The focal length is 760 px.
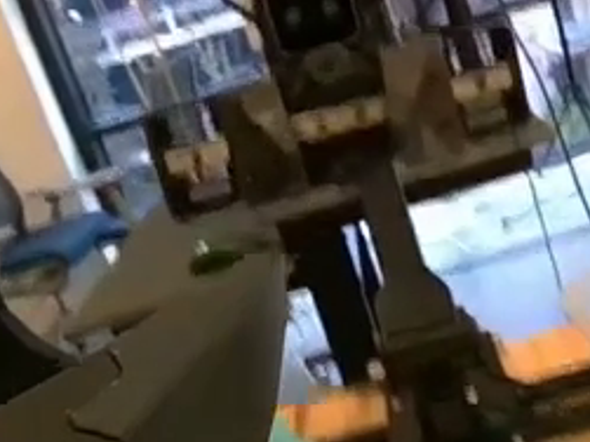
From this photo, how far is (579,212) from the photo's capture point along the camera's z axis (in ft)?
10.528

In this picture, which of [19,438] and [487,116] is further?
[487,116]

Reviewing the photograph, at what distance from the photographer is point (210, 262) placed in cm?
123.6

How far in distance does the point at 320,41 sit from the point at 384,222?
13.45 inches

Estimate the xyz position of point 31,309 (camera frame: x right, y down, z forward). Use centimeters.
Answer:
(-111.7, 36.9, 350.4)

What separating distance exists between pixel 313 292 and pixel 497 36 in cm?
81.4

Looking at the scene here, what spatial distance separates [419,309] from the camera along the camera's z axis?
678 mm

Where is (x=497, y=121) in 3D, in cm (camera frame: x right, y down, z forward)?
(10.5, -5.2, 38.2)

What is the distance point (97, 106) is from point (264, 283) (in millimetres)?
3893

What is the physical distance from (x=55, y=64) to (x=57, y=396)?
12.952 feet

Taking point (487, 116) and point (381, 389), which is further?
point (381, 389)

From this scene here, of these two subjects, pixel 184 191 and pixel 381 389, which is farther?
pixel 381 389

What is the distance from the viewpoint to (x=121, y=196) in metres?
3.475

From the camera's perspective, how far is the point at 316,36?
381 millimetres

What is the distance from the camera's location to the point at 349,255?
1.130 meters

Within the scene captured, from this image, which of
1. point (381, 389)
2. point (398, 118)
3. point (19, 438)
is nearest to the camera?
point (19, 438)

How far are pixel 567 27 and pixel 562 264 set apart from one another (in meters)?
1.312

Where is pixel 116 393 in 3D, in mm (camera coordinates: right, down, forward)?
(-15, 14, 68)

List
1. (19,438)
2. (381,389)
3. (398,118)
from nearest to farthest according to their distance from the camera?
(19,438)
(398,118)
(381,389)

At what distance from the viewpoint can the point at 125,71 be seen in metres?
3.767

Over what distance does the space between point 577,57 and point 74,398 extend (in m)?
3.817

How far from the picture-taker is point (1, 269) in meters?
3.436

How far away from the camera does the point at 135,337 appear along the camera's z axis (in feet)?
0.263
